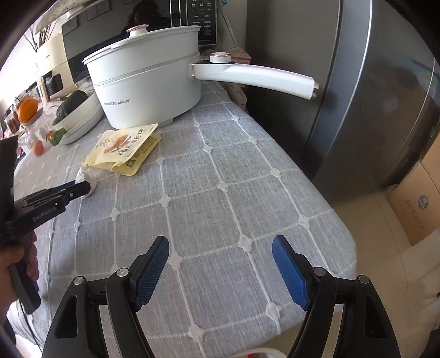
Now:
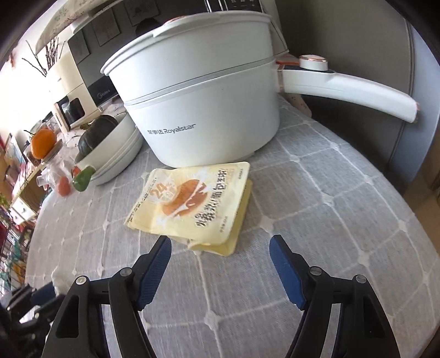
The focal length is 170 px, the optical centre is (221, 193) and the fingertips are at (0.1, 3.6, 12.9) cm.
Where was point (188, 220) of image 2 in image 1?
[114, 154]
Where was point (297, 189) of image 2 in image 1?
[188, 142]
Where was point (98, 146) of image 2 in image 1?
[71, 113]
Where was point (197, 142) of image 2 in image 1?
[131, 111]
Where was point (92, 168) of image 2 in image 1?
[65, 129]
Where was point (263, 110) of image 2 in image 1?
[180, 91]
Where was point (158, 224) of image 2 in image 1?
[99, 159]
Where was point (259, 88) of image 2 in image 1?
[177, 76]
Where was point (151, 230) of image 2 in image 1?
[94, 162]
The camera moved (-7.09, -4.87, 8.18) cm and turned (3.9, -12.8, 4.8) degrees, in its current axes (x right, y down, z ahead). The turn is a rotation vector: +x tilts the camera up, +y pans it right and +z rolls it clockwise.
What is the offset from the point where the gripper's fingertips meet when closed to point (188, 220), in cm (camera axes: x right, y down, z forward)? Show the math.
In image 1: (114, 154)
Lens distortion: too large to triangulate
Estimated depth ≈ 12.9 cm
Right of the camera ≈ -2.6 cm
Down from the camera ≈ 2.2 cm
Offset = (right, down, depth) - fingertips = (-2.6, 2.2, 12.9) - (0.1, 3.6, 12.9) = (-2.7, -1.4, 0.0) cm
Would the fingertips close on that exact spot? maybe
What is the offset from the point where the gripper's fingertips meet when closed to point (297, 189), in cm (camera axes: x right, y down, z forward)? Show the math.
In image 1: (188, 142)
Lens distortion: too large to triangulate
Estimated depth ≈ 14.9 cm
Right of the camera ≈ 7.2 cm
Down from the camera ≈ -0.4 cm
Offset = (right, down, depth) - fingertips = (7.2, -0.4, 14.9) - (0.1, 3.6, 12.9) = (7.1, -4.0, 2.0) cm
Would the fingertips close on that exact spot? no
